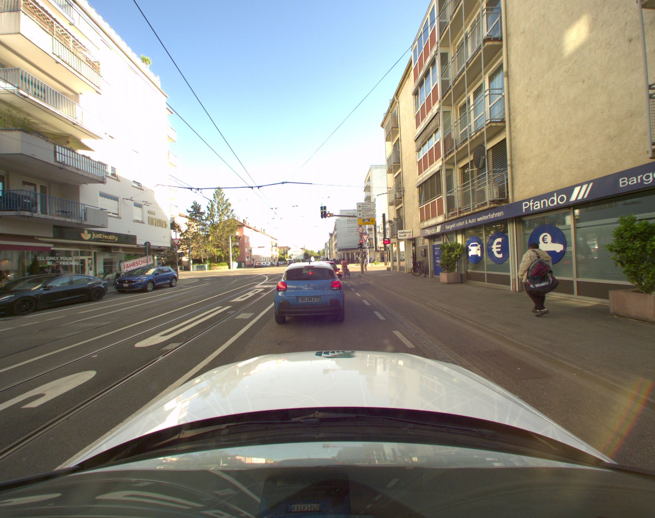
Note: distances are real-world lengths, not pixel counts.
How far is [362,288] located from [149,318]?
8800 millimetres

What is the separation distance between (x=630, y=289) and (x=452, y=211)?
23.0ft

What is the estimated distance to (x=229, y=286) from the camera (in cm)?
1563

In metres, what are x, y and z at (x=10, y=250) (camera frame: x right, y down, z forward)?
(-16.23, -0.33, 12.39)

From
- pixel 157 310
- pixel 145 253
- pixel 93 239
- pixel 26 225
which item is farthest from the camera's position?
pixel 145 253

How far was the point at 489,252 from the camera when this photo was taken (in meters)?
9.68

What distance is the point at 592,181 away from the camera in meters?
5.42

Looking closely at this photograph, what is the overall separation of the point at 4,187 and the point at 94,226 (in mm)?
3859

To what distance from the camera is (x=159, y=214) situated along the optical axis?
898 inches

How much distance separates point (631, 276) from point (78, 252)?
28056 millimetres

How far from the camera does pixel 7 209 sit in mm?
12566

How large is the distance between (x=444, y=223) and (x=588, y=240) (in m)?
6.03

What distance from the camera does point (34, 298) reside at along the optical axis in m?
9.37

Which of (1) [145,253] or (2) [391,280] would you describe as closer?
(2) [391,280]

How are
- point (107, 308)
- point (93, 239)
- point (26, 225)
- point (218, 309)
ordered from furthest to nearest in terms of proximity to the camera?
point (93, 239), point (26, 225), point (107, 308), point (218, 309)

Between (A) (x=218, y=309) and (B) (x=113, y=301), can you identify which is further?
(B) (x=113, y=301)

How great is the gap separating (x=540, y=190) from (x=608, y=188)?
7.15 ft

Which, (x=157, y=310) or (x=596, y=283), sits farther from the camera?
(x=157, y=310)

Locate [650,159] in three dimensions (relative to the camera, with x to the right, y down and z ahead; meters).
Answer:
(5.90, -1.79, 4.54)

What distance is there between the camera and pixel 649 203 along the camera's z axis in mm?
4892

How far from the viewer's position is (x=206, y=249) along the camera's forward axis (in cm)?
5567

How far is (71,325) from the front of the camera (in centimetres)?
656

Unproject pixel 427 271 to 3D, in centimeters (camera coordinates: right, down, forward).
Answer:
(604, 88, 1545)
